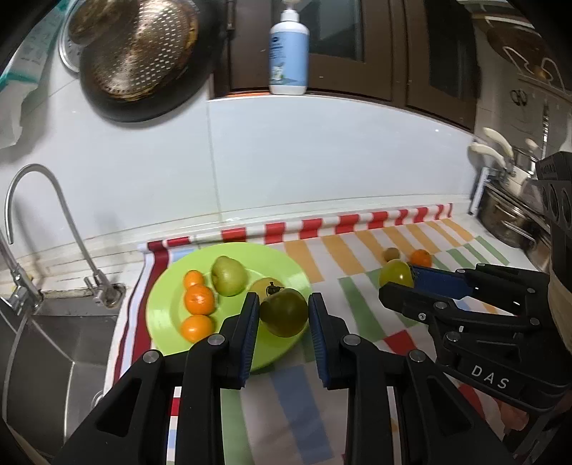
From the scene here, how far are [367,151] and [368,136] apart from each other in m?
0.028

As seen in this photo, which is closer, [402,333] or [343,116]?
[402,333]

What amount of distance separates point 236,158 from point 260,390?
31.0cm

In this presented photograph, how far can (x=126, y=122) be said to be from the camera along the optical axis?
0.739 feet

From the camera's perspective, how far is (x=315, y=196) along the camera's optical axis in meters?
0.386

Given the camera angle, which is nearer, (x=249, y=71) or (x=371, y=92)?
(x=249, y=71)

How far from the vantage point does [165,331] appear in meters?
0.221

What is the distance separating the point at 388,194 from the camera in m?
0.423

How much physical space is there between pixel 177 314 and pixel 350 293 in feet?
0.778

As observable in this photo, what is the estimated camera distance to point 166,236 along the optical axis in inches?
13.34

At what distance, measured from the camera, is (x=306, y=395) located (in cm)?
18.0

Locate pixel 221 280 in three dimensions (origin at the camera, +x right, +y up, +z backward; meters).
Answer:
(-0.077, -0.047, -0.263)

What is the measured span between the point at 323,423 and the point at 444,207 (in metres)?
0.561

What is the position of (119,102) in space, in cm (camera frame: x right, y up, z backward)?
(-21.6, 18.6, -18.3)

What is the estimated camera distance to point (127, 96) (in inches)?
7.12

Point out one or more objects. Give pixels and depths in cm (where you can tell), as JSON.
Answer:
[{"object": "steel sink", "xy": [54, 343]}, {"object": "round lime-green plate", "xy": [286, 268], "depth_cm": 31.3}]

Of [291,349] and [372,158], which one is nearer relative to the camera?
[291,349]

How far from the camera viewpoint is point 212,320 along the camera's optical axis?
252mm
